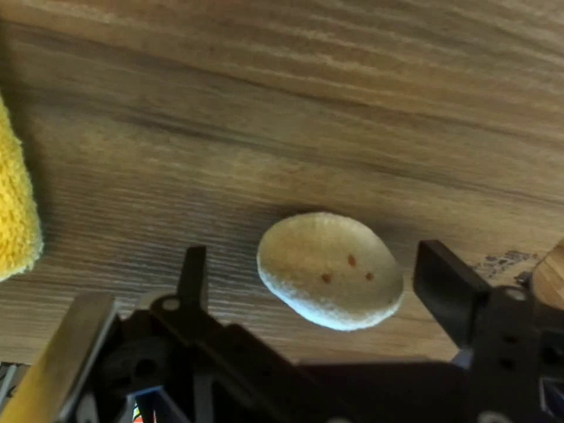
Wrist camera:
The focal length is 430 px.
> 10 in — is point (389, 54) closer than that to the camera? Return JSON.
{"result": true}
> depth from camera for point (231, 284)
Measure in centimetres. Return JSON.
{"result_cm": 19.1}
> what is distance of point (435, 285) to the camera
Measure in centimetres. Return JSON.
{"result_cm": 15.3}
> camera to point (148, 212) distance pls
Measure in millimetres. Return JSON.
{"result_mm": 161}
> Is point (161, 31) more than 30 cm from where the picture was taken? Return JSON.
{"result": false}
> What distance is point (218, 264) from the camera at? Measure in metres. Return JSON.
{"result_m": 0.182}
